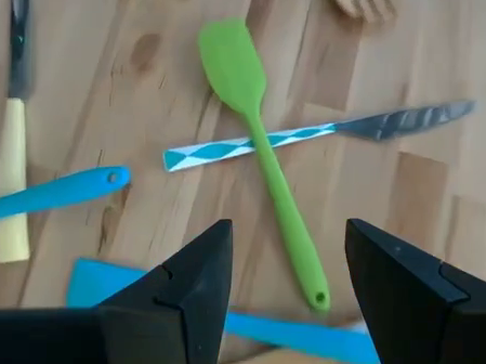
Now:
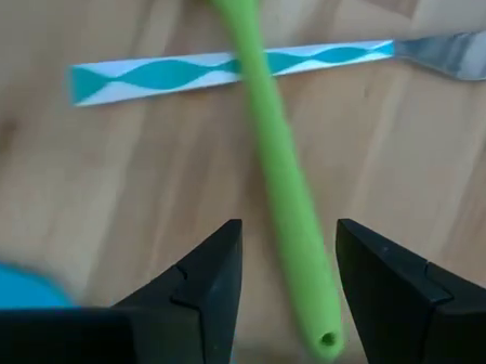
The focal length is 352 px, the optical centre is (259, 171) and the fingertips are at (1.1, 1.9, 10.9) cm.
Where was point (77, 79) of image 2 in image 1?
[168, 157]
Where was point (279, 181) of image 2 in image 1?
[281, 205]
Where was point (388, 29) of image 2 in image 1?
[332, 118]
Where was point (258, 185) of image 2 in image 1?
[269, 210]
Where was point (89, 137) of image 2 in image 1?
[173, 188]
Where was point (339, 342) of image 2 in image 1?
[327, 297]
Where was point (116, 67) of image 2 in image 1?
[189, 149]
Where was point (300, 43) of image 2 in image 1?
[285, 129]
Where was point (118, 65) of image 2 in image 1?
[190, 148]
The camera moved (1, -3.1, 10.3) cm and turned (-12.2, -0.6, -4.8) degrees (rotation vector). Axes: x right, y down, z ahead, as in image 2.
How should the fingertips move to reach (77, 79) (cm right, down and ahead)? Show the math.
In image 1: (168, 157)
Lens distortion: small
With the camera's turn undone = (168, 157) rotated by (12.2, 0.6, 4.8) degrees = (174, 73)
Parallax in x = 174 − 77 = 97 px
Pixels from centre = 174 − 259 = -85 px
Depth = (focal length × move right − pixels from centre × move ahead) / parallax = (352 × 1 − (-85) × 10.3) / 97 = (352 − (-875.5)) / 97 = 1227.5 / 97 = 12.7 cm
Right of the camera ≈ -6.7 cm
Down from the camera ≈ -3.4 cm
Offset = (right, down, depth) − fingertips = (-6.7, -3.4, 12.7) − (1.1, 1.9, 10.9) = (-7.8, -5.3, 1.8) cm
Between the fingers? no
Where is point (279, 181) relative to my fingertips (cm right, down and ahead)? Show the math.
In image 1: (281, 205)
Lens distortion: small
With the camera's turn undone = (281, 205) rotated by (12.2, 0.6, 4.8) degrees = (285, 132)
Parallax in y = 132 − 181 = -49 px
Pixels from centre = 132 − 171 = -39 px
Depth = (focal length × move down − pixels from centre × move ahead) / parallax = (352 × (-3.1) − (-39) × 10.3) / (-49) = (-1091.2 − (-401.7)) / (-49) = -689.5 / (-49) = 14.1 cm
Right of the camera = (x − centre x) × depth / focal length = (279 − 259) × 14.1 / 352 = 0.8 cm
Down from the camera = (y − centre y) × depth / focal length = (181 − 171) × 14.1 / 352 = 0.4 cm
Offset = (right, down, depth) − fingertips = (0.8, 0.4, 14.1) − (1.1, 1.9, 10.9) = (-0.3, -1.5, 3.2) cm
Between the fingers? no
